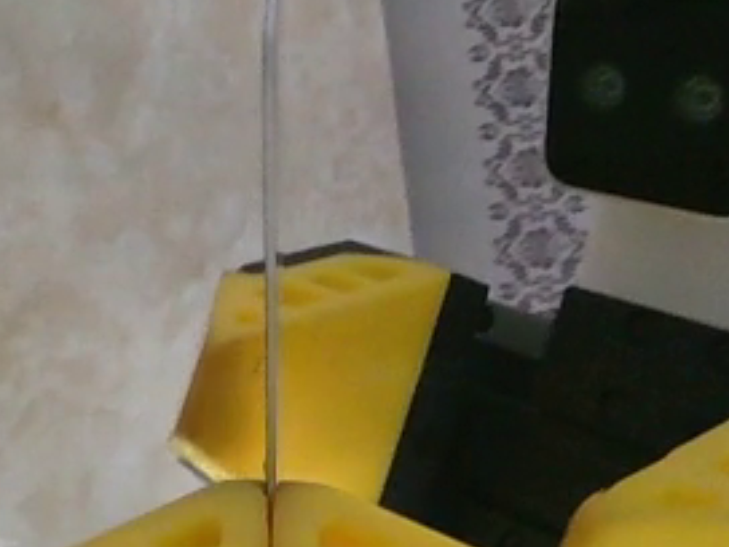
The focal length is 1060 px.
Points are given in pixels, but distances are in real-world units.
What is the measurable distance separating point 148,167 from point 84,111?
47 millimetres

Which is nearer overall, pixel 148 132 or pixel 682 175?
pixel 682 175

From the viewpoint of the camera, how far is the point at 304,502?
88 millimetres

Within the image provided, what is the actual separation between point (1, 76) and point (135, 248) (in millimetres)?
100

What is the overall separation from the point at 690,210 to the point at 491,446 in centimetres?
5.9

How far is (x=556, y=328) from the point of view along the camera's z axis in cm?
20.5

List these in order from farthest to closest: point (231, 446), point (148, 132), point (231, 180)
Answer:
point (231, 180) > point (148, 132) > point (231, 446)

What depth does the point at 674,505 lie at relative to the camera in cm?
11.8

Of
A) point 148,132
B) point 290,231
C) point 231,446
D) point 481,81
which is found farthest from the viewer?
point 481,81

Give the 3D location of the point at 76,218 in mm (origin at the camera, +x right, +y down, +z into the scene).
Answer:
(-110, -21, 395)

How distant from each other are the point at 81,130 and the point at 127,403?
0.110m

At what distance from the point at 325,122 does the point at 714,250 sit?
44.1 cm

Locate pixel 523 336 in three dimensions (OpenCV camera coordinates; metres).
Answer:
(0.032, 0.012, 0.219)

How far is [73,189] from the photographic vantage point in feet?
1.293

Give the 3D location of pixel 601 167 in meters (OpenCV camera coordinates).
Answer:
(0.043, -0.020, 0.197)

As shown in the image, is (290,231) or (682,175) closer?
(682,175)

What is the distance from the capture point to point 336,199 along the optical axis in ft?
2.058

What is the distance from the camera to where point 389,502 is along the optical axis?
0.648 feet

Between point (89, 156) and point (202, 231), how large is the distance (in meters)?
0.089

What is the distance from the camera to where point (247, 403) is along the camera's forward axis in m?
0.153

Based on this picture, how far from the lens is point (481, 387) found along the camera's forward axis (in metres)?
0.216

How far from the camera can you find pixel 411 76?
2.640ft

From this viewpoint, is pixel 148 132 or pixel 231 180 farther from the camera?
pixel 231 180
